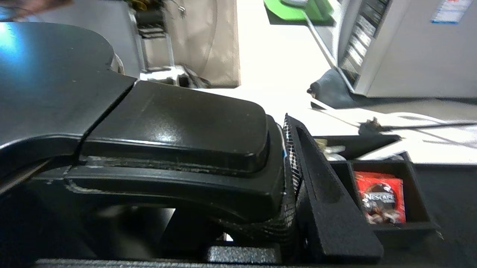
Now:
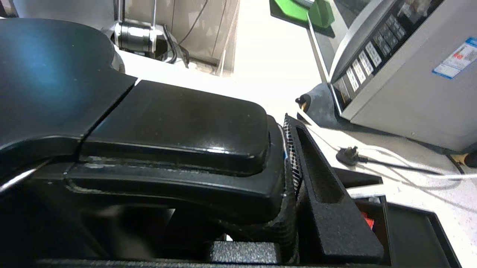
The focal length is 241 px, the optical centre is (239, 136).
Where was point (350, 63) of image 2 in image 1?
[349, 42]
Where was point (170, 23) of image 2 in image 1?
[188, 61]
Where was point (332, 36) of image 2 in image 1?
[333, 25]
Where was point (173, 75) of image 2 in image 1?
hidden
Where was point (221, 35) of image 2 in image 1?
[235, 58]
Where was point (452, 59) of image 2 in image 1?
[449, 4]
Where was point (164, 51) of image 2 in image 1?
[186, 85]
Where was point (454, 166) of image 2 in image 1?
out of view
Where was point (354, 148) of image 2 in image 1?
[374, 119]
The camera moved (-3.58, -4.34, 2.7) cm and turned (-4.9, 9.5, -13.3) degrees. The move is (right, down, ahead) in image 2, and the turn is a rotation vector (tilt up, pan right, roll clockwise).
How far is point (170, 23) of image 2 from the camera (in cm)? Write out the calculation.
Same point in image 1: (188, 61)
Lens distortion: small
With the camera's turn undone = (188, 61) rotated by (4.9, -9.5, 13.3) degrees = (165, 18)
Disparity in x = 165 - 170 = -5 px, too small to triangulate
Estimated depth ≈ 152.9 cm
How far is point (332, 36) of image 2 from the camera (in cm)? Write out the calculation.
Same point in image 1: (333, 25)
Lens distortion: small
With the camera's turn undone = (333, 25) rotated by (4.9, -9.5, 13.3) degrees = (317, 27)
Disparity in x = 317 - 332 = -15 px
Pixels from centre = 317 - 239 = 78 px
Depth = (focal length · move right - pixels from centre · move ahead) / disparity = (241 · (-3.58) - 78 · 2.7) / (-15) = (-862.78 - 210.6) / (-15) = -1073.38 / (-15) = 71.6 cm
